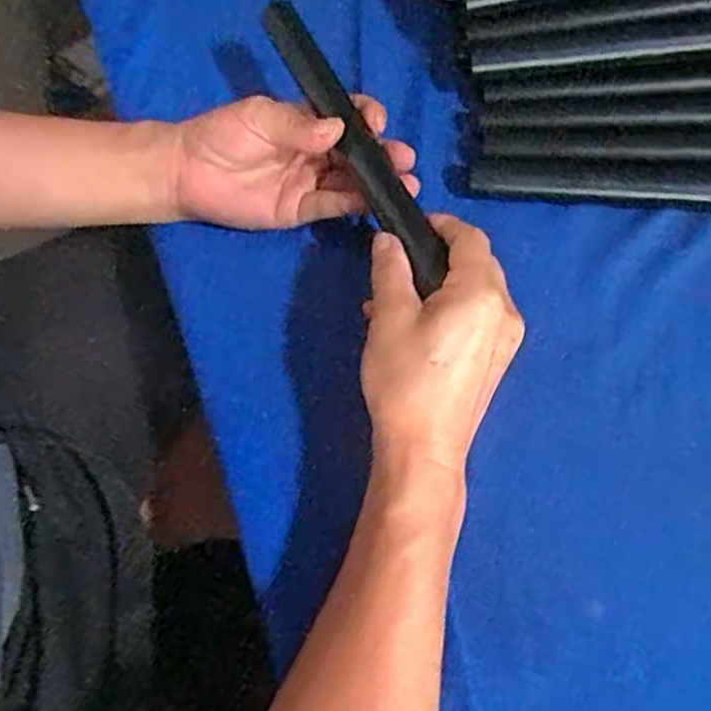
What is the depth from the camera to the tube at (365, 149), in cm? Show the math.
Edge pixels: (275, 0), (440, 285)
Physical span parallel to the image plane: about 19.9 cm
Span in the image = sqrt((440 - 275)^2 + (285 - 0)^2) = 329 px
Focal length: about 740 px
Distance from the camera = focal length * physical span / span in the image = 740 * 19.9 / 329 = 44.8 cm
